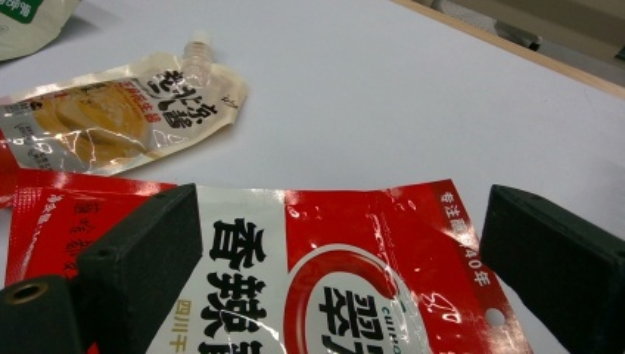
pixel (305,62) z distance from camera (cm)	27.9
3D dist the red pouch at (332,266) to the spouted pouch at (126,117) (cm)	14.4
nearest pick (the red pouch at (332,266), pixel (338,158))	red pouch at (332,266)
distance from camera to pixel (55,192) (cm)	14.4
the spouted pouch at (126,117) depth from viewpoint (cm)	18.5
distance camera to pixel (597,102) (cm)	31.0
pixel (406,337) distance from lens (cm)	14.0
